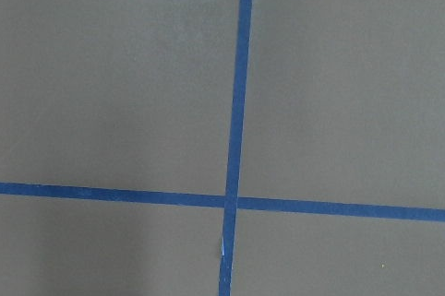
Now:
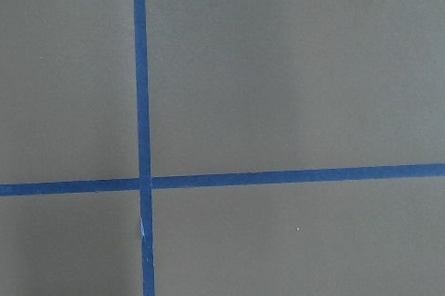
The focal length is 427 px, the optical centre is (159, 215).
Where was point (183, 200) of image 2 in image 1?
[268, 224]
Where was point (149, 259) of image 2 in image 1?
[226, 280]
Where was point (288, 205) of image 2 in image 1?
[375, 240]
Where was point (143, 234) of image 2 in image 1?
[223, 254]
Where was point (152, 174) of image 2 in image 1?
[239, 194]
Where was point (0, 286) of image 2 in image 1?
[71, 290]
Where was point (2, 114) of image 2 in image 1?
[89, 114]
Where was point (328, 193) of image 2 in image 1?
[417, 232]
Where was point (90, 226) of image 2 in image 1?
[169, 240]
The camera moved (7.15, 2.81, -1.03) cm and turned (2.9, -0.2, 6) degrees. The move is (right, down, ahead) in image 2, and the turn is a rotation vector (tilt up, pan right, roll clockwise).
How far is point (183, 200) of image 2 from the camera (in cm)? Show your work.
Same point in image 1: (268, 224)
Lens distortion: small
Corrected for the turn = (268, 224) rotated by (-2.9, 0.2, -6) degrees = (271, 234)
Parallax in x = 271 - 183 = 88 px
Pixels from centre = 271 - 159 = 112 px
Depth = (focal length * move right - pixels from centre * move ahead) / parallax = (427 * 7.15 - 112 * (-1.03)) / 88 = (3053.05 - (-115.36)) / 88 = 3168.41 / 88 = 36.0 cm
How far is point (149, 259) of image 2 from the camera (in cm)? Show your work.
Same point in image 1: (226, 280)
Lens distortion: small
Corrected for the turn = (226, 280) rotated by (-2.9, 0.2, -6) degrees = (236, 295)
Parallax in x = 236 - 149 = 87 px
Pixels from centre = 236 - 159 = 77 px
Depth = (focal length * move right - pixels from centre * move ahead) / parallax = (427 * 7.15 - 77 * (-1.03)) / 87 = (3053.05 - (-79.31)) / 87 = 3132.36 / 87 = 36.0 cm
